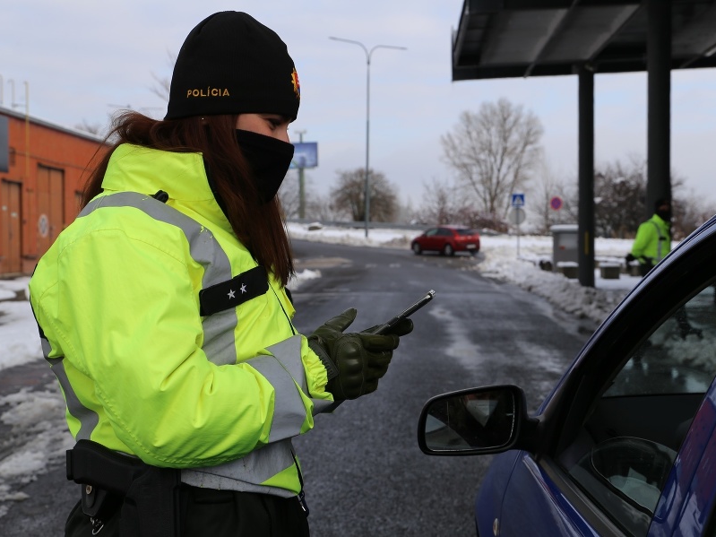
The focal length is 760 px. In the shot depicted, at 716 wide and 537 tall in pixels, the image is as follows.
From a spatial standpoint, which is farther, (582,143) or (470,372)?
(582,143)

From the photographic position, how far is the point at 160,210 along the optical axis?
149 cm

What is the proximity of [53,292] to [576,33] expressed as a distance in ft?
46.6

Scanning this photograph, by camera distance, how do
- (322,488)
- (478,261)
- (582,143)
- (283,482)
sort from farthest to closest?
(478,261)
(582,143)
(322,488)
(283,482)

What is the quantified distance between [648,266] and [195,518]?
11.7 meters

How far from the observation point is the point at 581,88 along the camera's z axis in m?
16.3

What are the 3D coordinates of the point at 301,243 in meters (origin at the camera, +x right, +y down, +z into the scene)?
(-3.44, -1.53, 46.54)

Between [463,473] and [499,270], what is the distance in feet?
70.4

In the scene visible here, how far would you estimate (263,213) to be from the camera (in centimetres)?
176

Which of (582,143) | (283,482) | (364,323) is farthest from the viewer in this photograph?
(582,143)

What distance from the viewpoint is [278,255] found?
5.87ft

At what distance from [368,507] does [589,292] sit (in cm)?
1145

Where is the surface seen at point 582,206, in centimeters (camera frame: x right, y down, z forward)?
(491, -135, 1659)

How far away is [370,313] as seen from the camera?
12.7 meters

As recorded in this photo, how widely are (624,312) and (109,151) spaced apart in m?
1.22

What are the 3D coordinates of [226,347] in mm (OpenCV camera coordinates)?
(-261, 156, 1514)

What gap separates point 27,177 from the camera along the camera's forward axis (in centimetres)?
2061

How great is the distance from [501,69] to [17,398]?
13.2m

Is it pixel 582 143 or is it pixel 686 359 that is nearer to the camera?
pixel 686 359

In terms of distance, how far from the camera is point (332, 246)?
146ft

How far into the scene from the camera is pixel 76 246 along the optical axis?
4.53 feet

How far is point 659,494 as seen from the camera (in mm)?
1405

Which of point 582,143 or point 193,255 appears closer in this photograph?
point 193,255
